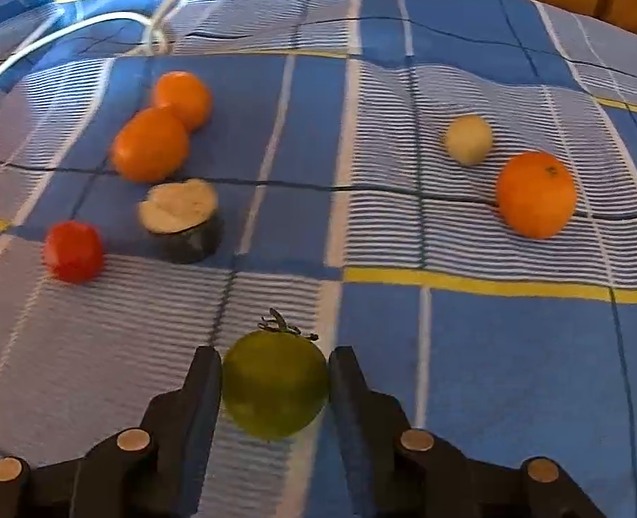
(1) Distance from camera to pixel [12, 33] minus distance to pixel [578, 227]: what is it? Answer in a sentence.
Solution: The extra depth of pixel [12, 33] over pixel [578, 227] is 6.6 in.
(2) Which is further into the scene, the blue checked cloth at [526, 371] or the green tomato at [275, 382]? Answer in a sentence.
Solution: Of the blue checked cloth at [526, 371] and the green tomato at [275, 382], the more distant from the viewpoint is the blue checked cloth.
(3) From the camera, how far is pixel [608, 79]? Answer in a sentence.
Solution: From where the picture was taken, pixel [608, 79] is about 10.1 in away.
(4) Which of pixel [212, 33] and pixel [453, 399] is at the greater distance from the camera? Answer in a sentence.
Solution: Of the two, pixel [212, 33] and pixel [453, 399], the farther is pixel [212, 33].
